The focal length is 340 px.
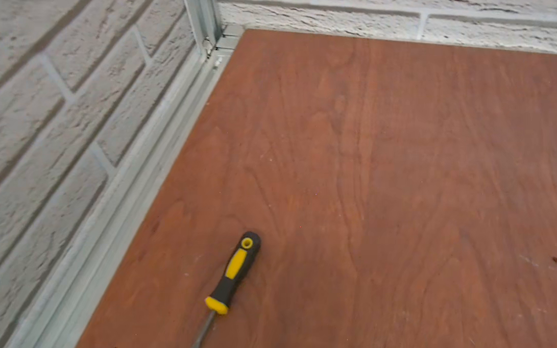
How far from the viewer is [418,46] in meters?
0.41

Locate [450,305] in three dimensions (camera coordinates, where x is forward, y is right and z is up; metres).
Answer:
(0.236, 0.121, -0.086)

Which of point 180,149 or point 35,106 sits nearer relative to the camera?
point 35,106

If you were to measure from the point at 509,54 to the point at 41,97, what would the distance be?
0.47m

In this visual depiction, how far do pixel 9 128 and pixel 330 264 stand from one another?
256 mm

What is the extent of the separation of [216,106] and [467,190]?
10.31 inches

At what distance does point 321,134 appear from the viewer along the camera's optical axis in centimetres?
34.4

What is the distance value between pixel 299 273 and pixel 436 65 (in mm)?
279

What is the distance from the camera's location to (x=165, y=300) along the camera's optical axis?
10.18 inches

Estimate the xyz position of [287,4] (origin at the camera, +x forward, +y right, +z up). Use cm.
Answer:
(46.3, 1.3, 21.3)

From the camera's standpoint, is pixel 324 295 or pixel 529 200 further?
pixel 529 200

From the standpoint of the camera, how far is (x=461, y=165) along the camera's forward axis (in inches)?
12.02

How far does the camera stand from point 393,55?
40.5cm

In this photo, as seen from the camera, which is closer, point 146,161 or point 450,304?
point 450,304

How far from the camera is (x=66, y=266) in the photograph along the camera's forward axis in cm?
32.1

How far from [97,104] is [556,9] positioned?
50.3 centimetres

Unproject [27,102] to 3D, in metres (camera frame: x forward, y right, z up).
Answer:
(0.270, -0.191, 0.051)

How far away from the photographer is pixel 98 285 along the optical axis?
0.30 metres

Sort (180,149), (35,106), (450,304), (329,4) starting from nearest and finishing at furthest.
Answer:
(450,304) → (35,106) → (180,149) → (329,4)

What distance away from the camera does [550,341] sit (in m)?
0.22

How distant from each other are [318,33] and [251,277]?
0.34 metres

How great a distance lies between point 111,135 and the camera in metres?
0.37

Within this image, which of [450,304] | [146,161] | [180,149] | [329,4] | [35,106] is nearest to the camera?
[450,304]
